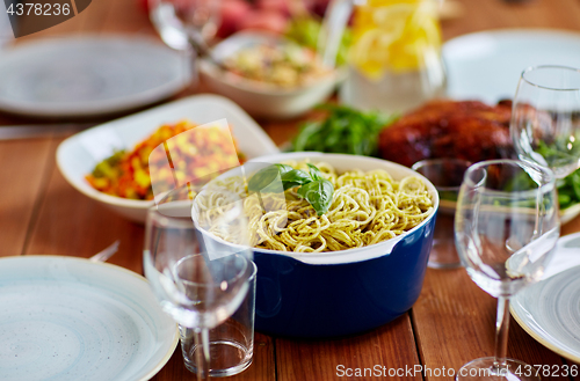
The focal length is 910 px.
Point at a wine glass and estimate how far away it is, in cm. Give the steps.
Position in the image: (504, 243)
Endpoints: (494, 378), (513, 160)
Size in the image = sqrt((513 - 494)^2 + (378 - 160)^2) = 219 px
True size ≈ 17.9 cm
Depth = focal length * true size / size in the image = 910 * 17.9 / 219 = 74.4 cm
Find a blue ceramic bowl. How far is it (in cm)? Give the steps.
Position in the image: (342, 273)
Endpoints: (256, 329), (437, 204)
Size in the image = sqrt((437 - 256)^2 + (329 - 204)^2) = 220 px
True size ≈ 19.1 cm
Depth = focal length * true size / size in the image = 910 * 19.1 / 220 = 79.0 cm
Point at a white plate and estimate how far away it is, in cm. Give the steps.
Position in the image: (138, 130)
Endpoints: (59, 167), (247, 116)
Size in the image = sqrt((247 - 59)^2 + (167 - 116)^2) = 195 px
True size ≈ 24.4 cm
Depth = focal length * true size / size in the image = 910 * 24.4 / 195 = 113.9 cm
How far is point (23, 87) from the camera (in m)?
1.360
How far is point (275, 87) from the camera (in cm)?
129.9
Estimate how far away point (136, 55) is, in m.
1.487
